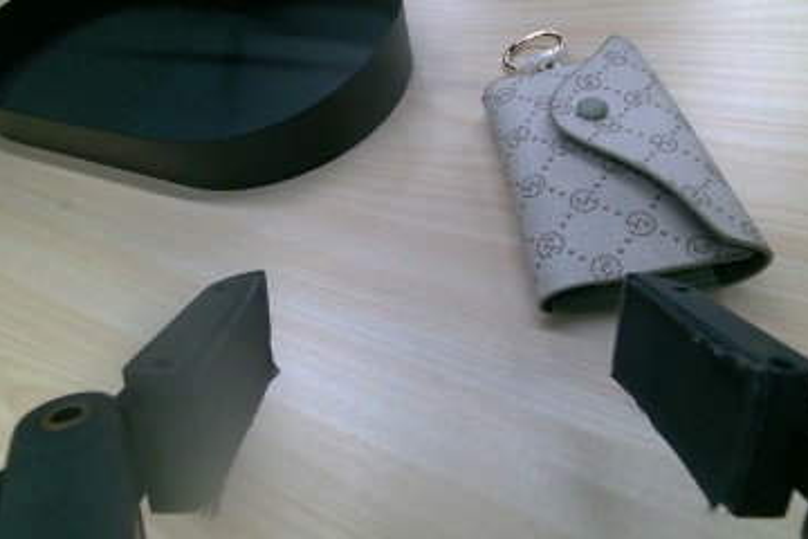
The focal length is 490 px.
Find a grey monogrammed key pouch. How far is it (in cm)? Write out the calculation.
Location: (629, 205)
Edge pixels: (516, 203), (706, 150)
Span in pixels = sqrt((706 - 516)^2 + (203 - 150)^2) = 197 px
Real span ≈ 6.1 cm
Depth = focal length * real span / span in pixels = 490 * 6.1 / 197 = 15.2 cm
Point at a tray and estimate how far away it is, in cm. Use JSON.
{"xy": [212, 95], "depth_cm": 26.3}
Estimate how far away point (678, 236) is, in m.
0.142
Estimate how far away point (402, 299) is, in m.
0.171
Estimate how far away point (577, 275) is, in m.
0.143
